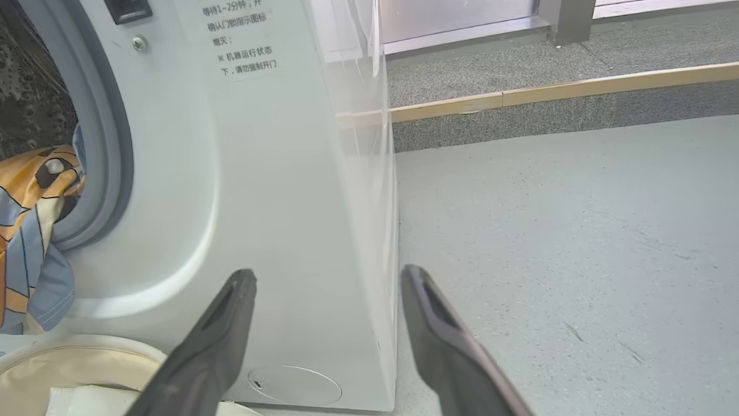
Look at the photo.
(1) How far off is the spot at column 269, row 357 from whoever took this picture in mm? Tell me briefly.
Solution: Roughly 365 mm.
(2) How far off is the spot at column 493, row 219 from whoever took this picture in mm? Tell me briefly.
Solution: Roughly 734 mm.
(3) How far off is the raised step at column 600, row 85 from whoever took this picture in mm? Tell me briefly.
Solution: Roughly 857 mm.
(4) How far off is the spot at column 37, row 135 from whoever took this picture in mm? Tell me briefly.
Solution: Roughly 482 mm.
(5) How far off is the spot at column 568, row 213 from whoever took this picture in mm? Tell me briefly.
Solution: Roughly 728 mm.
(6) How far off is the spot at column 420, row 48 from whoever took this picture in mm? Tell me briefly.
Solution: Roughly 1072 mm.
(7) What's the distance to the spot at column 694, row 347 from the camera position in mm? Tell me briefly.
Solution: Depth: 500 mm.
